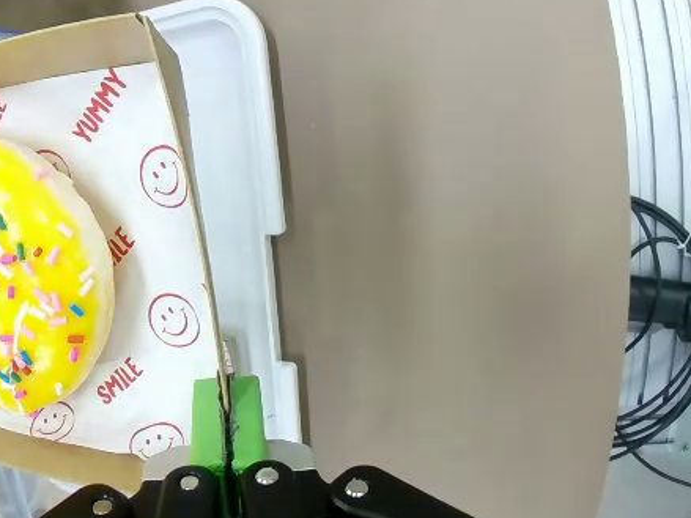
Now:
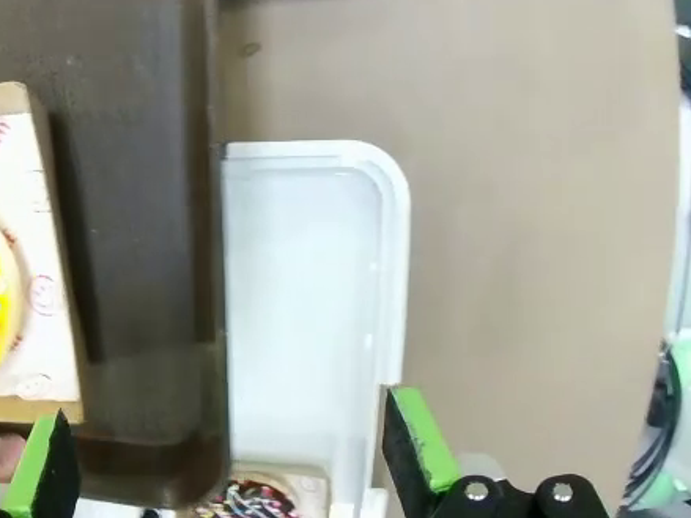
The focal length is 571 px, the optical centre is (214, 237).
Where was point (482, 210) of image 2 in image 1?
[358, 46]
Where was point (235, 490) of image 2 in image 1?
hidden
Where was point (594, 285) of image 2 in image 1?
[512, 119]
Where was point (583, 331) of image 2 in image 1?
[509, 176]
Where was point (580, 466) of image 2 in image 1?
[544, 360]
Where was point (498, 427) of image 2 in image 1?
[422, 298]
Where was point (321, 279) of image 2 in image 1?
[207, 135]
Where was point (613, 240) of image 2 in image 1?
[526, 63]
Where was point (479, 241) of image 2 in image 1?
[360, 79]
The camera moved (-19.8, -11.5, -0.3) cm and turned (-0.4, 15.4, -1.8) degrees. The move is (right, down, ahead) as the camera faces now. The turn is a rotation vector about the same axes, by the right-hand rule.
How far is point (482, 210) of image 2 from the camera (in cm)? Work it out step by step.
Same point in image 1: (358, 46)
Lens distortion: too large to triangulate
Depth: about 39.3 cm
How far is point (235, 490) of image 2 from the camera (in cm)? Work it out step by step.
Same point in image 1: hidden, so can't triangulate
Depth: about 43.0 cm
